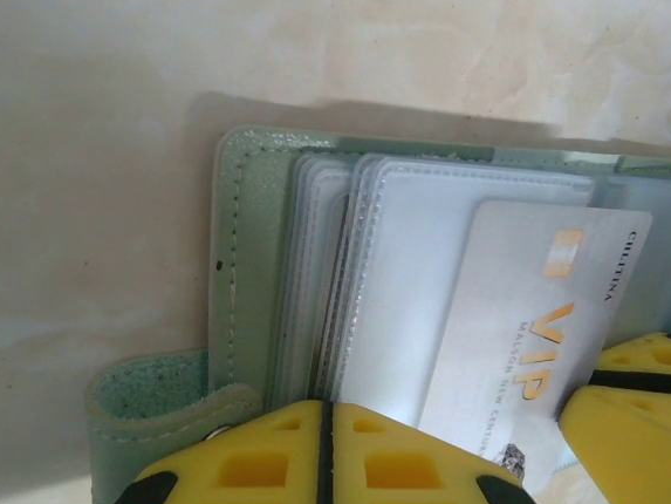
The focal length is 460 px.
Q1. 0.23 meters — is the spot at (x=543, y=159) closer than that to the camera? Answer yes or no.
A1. yes

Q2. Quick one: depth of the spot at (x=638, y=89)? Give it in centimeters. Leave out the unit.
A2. 11.9

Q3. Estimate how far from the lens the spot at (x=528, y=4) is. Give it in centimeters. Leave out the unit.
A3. 9.5

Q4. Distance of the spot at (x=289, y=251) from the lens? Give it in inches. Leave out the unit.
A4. 3.1

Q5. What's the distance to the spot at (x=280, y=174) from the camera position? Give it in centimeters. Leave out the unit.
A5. 7.9

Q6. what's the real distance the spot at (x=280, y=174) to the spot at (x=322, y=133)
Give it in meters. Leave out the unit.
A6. 0.011

